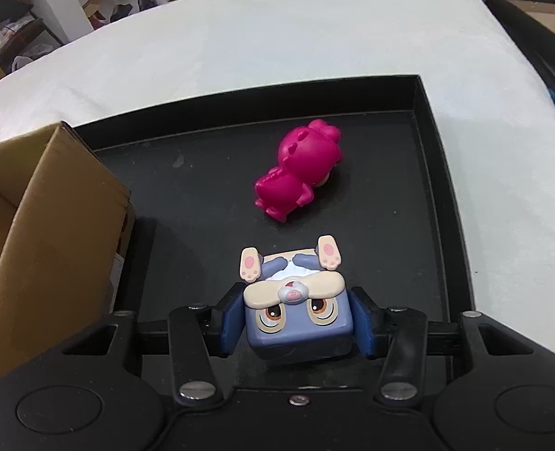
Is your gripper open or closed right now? Closed around a toy
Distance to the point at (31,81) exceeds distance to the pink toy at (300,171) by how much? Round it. 29 cm.
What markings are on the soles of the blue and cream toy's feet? Pink paw-pad markings
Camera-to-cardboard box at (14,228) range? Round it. 13 cm.
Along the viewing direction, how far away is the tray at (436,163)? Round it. 18 cm.
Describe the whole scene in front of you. A black tray with raised edges sits on a white surface, with a brown cardboard box at the left. A bright pink figurine lies in the tray, and a blue and cream animal-like toy with a boxy head is between my gripper's fingers. Part of the cluttered background shows at the top left.
